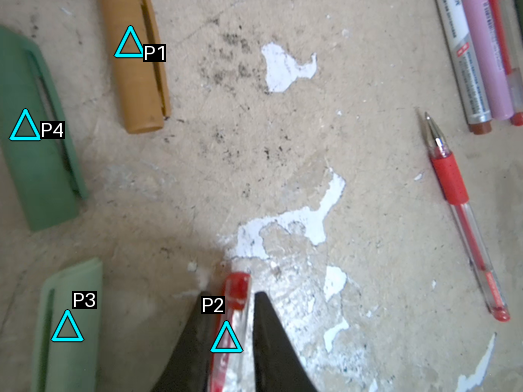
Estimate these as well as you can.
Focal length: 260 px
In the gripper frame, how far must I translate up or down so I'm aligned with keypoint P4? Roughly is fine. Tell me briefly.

65 mm up in the wrist view.

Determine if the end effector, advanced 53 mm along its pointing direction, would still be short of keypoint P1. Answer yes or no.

No

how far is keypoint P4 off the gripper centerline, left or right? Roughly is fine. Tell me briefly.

Just about 59 mm left.

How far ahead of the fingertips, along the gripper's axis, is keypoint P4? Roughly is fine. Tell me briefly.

7 mm in the pointing direction.

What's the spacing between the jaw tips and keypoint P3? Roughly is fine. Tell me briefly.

About 53 mm from keypoint P3.

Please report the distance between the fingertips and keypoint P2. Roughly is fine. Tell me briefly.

13 mm, roughly.

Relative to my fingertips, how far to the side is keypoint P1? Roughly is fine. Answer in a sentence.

I'd say 33 mm left.

